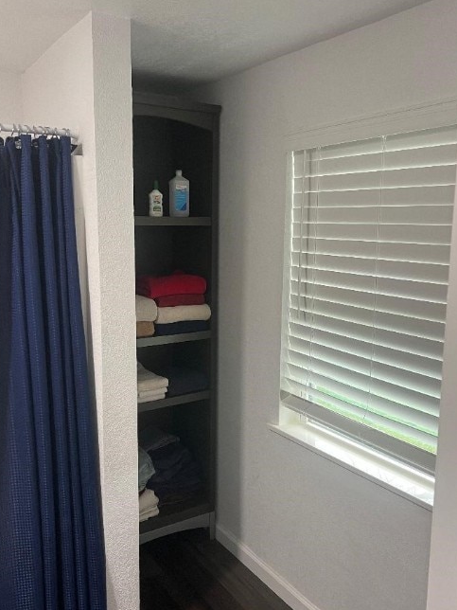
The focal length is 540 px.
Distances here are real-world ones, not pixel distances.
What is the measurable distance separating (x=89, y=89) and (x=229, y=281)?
114 centimetres

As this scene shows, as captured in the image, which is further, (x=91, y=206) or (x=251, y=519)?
(x=251, y=519)

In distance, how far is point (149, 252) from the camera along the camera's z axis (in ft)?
9.23

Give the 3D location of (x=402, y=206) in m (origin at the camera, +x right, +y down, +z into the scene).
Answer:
(0.57, -0.32, 1.80)

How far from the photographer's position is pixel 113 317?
6.09 ft

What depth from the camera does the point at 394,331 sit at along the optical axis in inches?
73.3

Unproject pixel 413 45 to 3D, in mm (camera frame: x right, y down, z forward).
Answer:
(573, -804, 1712)

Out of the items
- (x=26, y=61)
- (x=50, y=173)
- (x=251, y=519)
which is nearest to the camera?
(x=50, y=173)

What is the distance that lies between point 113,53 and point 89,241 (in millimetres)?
607

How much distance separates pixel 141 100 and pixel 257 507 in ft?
6.15

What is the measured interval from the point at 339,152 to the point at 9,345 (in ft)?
4.43

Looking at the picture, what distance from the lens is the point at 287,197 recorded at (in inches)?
87.8

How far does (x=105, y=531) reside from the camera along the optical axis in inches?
76.5

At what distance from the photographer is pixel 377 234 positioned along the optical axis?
1896mm

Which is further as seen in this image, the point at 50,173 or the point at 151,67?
the point at 151,67

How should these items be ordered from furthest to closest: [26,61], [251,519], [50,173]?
[251,519]
[26,61]
[50,173]

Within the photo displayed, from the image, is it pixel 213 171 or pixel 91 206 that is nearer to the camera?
pixel 91 206

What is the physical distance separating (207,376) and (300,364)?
543 mm

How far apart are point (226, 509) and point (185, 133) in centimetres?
191

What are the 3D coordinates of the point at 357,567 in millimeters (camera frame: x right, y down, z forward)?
(478, 976, 2027)

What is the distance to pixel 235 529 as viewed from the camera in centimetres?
271

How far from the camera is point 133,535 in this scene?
2.01 m

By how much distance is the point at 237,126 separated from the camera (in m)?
2.49
